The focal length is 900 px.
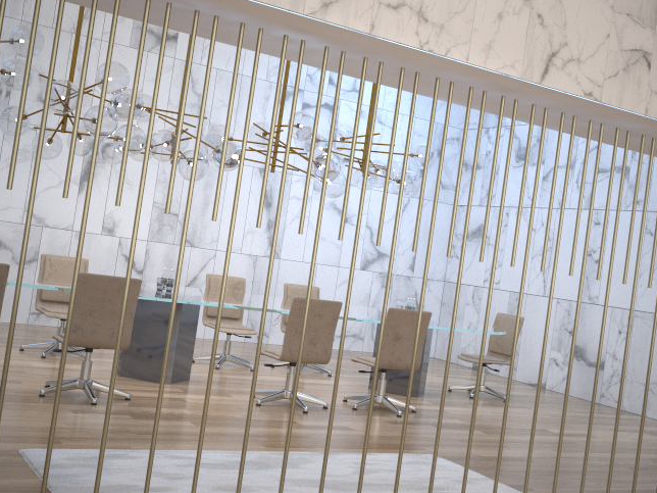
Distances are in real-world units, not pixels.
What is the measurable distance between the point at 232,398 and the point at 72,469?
123 inches

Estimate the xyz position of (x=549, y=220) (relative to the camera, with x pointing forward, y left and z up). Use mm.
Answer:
(5490, -1351, 156)

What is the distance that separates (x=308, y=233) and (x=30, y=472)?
8699 millimetres

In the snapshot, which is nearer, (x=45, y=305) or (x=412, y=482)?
(x=412, y=482)

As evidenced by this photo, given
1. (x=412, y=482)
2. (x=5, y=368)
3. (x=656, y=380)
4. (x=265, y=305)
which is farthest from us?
(x=656, y=380)

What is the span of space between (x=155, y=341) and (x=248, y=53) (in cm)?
566

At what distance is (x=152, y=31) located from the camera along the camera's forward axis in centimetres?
1212

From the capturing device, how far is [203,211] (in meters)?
12.6

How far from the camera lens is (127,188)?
12.1 meters

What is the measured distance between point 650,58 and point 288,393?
4.35 meters

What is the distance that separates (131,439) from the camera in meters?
6.03

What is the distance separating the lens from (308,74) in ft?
43.6

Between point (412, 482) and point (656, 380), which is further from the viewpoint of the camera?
point (656, 380)

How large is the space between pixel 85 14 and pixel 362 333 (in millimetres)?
6110

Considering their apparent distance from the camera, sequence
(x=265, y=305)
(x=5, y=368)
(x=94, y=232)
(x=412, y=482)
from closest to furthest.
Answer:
(x=5, y=368)
(x=265, y=305)
(x=412, y=482)
(x=94, y=232)

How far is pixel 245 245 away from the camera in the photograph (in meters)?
12.9

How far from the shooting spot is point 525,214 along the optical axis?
13.2 m

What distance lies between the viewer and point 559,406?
35.1ft

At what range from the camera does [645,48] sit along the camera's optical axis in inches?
214

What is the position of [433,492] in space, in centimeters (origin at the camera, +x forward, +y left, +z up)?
(562, -65, -152)

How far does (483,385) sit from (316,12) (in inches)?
281

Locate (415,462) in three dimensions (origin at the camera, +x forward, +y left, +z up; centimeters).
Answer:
(642, -62, -153)

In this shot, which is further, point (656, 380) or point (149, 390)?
point (656, 380)
